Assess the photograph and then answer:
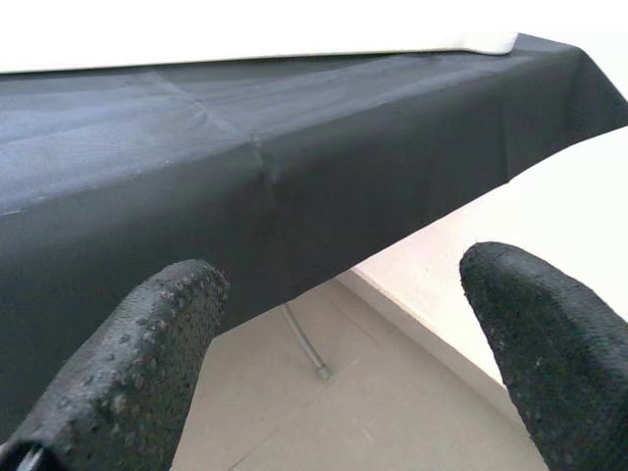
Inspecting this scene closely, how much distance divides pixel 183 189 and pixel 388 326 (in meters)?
0.871

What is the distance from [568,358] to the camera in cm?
6.5

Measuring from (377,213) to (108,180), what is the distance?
17.9cm

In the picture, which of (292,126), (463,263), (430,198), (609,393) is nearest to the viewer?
(609,393)

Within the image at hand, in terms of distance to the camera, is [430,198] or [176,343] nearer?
[176,343]

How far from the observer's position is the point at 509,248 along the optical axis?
90mm

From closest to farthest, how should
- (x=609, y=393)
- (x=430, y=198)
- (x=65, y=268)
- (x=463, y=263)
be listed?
(x=609, y=393) → (x=463, y=263) → (x=65, y=268) → (x=430, y=198)

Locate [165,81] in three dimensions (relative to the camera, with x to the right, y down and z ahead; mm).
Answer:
(-110, -111, 293)

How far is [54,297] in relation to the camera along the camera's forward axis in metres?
0.181

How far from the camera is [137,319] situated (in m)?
0.066

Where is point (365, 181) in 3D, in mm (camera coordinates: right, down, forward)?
(35, -36, 276)

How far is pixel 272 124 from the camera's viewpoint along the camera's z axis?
0.248 meters

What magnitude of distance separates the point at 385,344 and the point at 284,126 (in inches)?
31.61

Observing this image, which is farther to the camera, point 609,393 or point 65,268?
point 65,268

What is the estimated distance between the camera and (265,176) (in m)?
0.228

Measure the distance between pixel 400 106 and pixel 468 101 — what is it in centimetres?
7.3

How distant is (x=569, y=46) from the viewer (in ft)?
1.370

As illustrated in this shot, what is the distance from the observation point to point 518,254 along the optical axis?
0.283 ft

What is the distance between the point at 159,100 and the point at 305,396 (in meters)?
0.737

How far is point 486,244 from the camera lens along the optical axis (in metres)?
0.097

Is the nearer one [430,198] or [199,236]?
[199,236]

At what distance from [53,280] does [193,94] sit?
0.159 meters

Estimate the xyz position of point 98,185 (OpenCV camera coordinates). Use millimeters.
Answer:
(-104, -23, 191)
